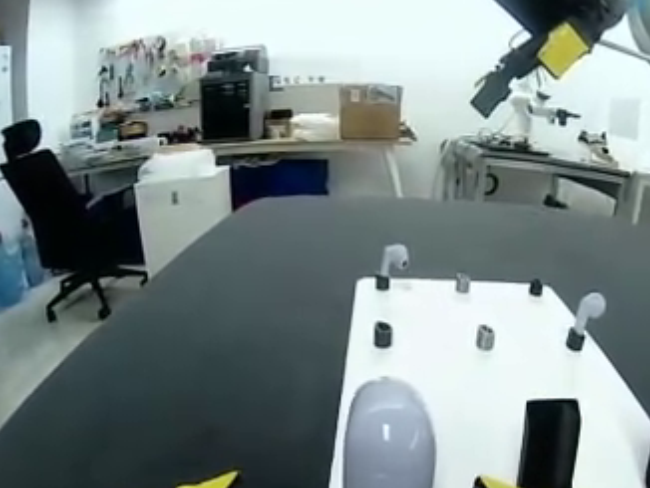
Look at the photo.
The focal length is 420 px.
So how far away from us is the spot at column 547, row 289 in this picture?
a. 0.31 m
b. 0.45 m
a. 0.31 m

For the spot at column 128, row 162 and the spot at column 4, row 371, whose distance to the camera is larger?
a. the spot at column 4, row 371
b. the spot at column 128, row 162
b. the spot at column 128, row 162

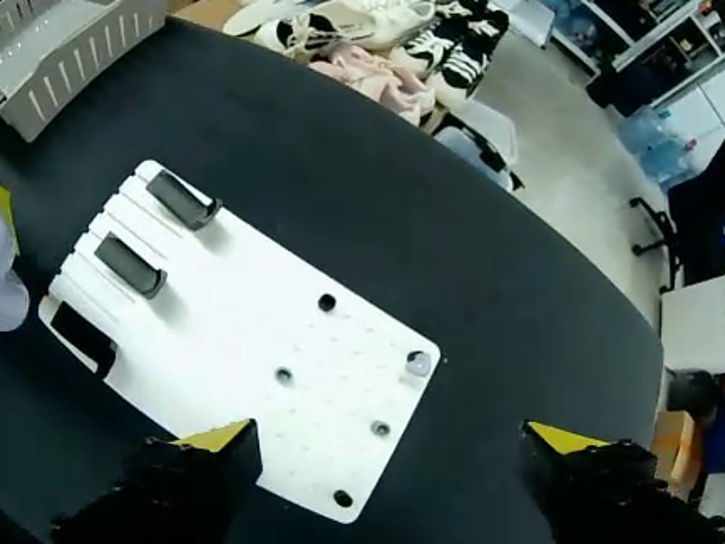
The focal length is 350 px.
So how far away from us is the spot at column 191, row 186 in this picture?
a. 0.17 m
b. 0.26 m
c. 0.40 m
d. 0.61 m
b. 0.26 m

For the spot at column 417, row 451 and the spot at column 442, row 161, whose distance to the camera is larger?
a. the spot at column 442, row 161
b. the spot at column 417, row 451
a. the spot at column 442, row 161

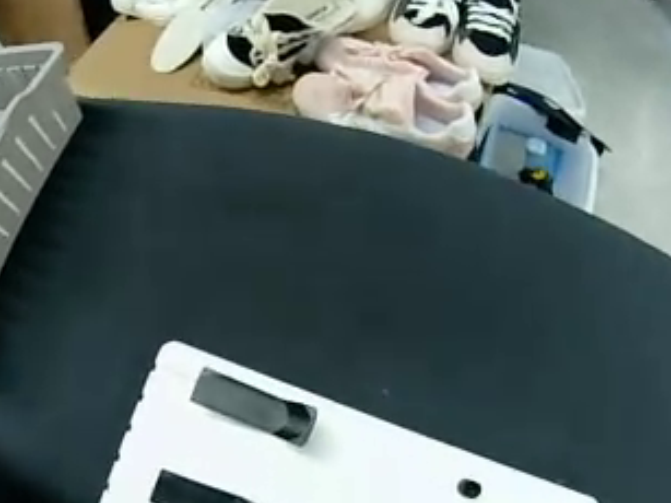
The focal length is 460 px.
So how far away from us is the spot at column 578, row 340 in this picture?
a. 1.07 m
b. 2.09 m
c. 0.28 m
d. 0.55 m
c. 0.28 m

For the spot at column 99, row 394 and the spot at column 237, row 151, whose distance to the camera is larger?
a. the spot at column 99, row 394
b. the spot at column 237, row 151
b. the spot at column 237, row 151

